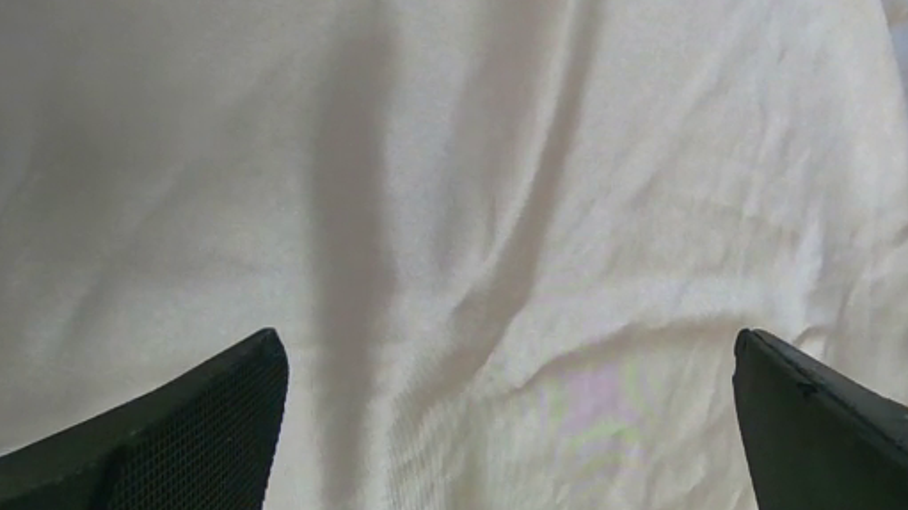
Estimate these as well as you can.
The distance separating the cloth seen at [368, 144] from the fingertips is 3.7 inches.
